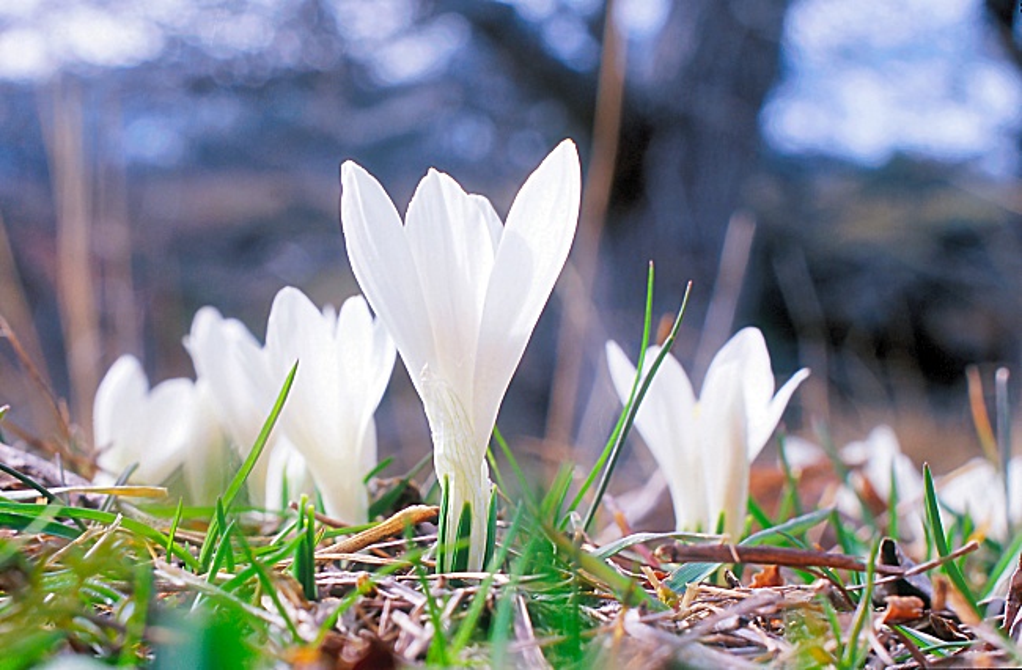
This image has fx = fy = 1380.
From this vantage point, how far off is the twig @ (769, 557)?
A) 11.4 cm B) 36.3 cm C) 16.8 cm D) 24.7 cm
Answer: D
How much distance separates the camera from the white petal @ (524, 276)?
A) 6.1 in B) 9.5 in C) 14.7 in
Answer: B
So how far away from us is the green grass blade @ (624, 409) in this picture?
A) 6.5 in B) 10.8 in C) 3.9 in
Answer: B
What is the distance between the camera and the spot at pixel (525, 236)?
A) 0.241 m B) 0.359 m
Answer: A
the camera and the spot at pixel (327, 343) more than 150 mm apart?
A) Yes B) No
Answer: A
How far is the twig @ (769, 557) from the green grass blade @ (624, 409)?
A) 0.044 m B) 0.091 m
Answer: A
